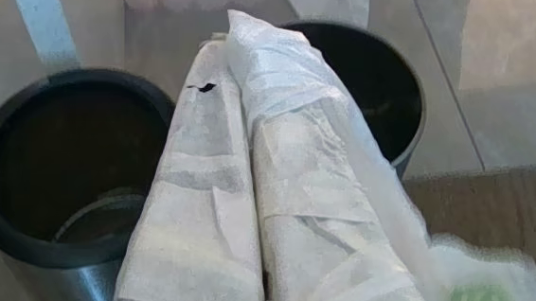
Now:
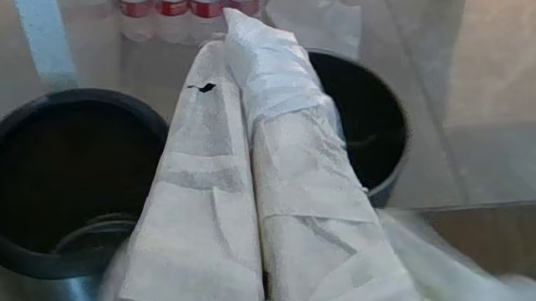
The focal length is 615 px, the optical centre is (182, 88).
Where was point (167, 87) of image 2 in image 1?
[173, 57]
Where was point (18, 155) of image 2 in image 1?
[21, 139]
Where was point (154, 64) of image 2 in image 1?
[160, 34]
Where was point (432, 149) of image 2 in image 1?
[446, 113]
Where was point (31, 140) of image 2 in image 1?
[34, 123]
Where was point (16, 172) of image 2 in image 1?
[20, 156]
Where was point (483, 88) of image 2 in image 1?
[498, 48]
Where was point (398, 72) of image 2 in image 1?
[410, 34]
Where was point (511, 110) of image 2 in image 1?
[528, 70]
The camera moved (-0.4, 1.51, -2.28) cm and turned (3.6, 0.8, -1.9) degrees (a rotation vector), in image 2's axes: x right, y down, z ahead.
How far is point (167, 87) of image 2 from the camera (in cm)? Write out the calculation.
Match in image 1: (173, 57)
Lens distortion: small
Corrected for the turn = (173, 57) rotated by (-3.6, -0.8, 1.9) degrees = (165, 95)
Disparity in y = 95 - 87 = 8 px, too small to triangulate
Depth ≈ 106.0 cm
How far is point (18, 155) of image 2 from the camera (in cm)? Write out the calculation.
Match in image 1: (21, 139)
Lens distortion: small
Corrected for the turn = (21, 139) rotated by (-3.6, -0.8, 1.9) degrees = (8, 173)
Disparity in y = 173 - 155 = 18 px
Pixels from centre = 173 - 88 = 85 px
Depth = (focal length · move down - pixels from centre · move ahead) / disparity = (615 · 1.51 - 85 · (-2.28)) / 18 = (928.65 - (-193.8)) / 18 = 1122.45 / 18 = 62.4 cm
